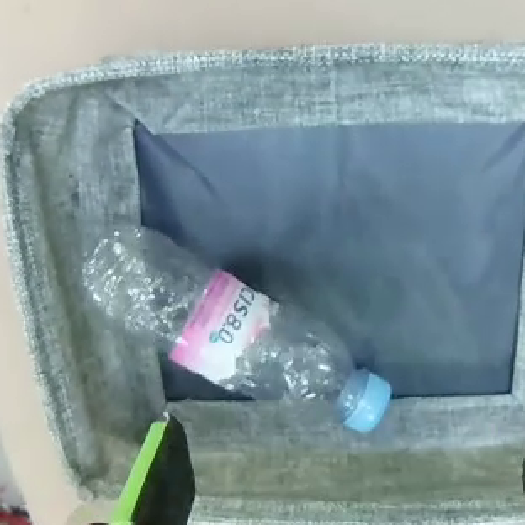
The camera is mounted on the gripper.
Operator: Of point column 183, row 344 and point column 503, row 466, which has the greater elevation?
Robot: point column 183, row 344
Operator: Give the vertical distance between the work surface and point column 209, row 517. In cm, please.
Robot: roughly 7.0 centimeters
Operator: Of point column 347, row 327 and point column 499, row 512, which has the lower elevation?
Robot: point column 347, row 327
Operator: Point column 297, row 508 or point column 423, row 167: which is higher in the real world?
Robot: point column 297, row 508
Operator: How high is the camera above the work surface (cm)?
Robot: roughly 31.4 centimeters
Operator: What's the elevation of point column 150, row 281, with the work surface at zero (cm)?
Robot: roughly 4.5 centimeters
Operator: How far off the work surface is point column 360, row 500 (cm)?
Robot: roughly 5.3 centimeters
